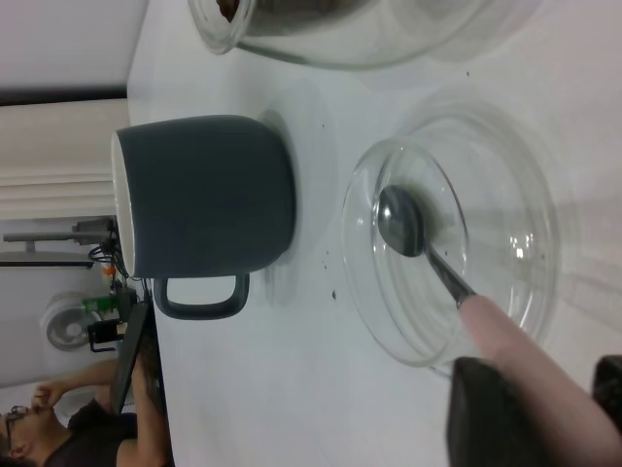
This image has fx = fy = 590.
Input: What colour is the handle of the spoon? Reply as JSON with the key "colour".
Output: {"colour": "pink"}
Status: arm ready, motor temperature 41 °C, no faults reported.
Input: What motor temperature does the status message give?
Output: 41 °C
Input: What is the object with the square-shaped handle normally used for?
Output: Drinking hot beverages
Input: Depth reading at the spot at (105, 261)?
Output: 212.2 cm
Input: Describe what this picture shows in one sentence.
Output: A gripper holds a spoon over a clear glass dish on a white table, with a dark mug and another glass container nearby and a person in the background.
